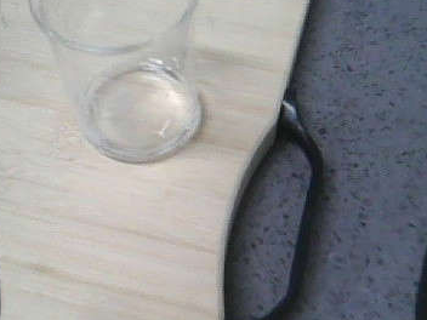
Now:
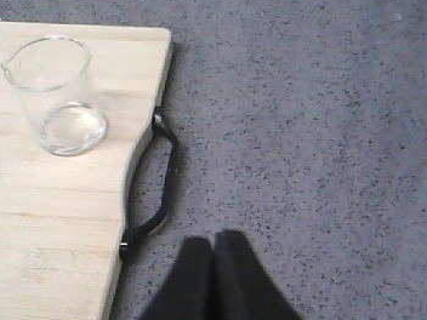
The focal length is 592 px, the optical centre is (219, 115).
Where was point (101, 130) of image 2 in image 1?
[192, 122]
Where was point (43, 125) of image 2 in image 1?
[92, 99]
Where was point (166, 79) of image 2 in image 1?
[300, 37]
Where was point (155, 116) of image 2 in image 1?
[286, 108]
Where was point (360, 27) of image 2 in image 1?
out of view
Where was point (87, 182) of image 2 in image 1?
[161, 222]
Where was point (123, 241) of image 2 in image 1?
out of view
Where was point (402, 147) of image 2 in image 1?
out of view
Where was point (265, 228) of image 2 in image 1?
out of view
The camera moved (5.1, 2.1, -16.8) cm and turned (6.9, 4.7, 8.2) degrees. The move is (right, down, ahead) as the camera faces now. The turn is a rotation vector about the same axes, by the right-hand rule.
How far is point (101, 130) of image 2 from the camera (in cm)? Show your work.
Same point in image 1: (192, 122)
Lens distortion: small
Corrected for the turn = (192, 122) rotated by (-6.9, -4.7, -8.2) degrees = (149, 201)
Parallax in y = 201 - 130 = 71 px
Pixels from centre = 201 - 115 = 86 px
Depth = (focal length * move down - pixels from centre * move ahead) / parallax = (592 * 2.1 - 86 * (-16.8)) / 71 = (1243.2 - (-1444.8)) / 71 = 2688 / 71 = 37.9 cm
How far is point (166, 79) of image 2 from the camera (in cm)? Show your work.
Same point in image 1: (300, 37)
Lens distortion: small
Corrected for the turn = (300, 37) rotated by (-6.9, -4.7, -8.2) degrees = (244, 102)
Parallax in x = 244 - 166 = 78 px
Pixels from centre = 244 - 219 = 25 px
Depth = (focal length * move right - pixels from centre * move ahead) / parallax = (592 * 5.1 - 25 * (-16.8)) / 78 = (3019.2 - (-420)) / 78 = 3439.2 / 78 = 44.1 cm
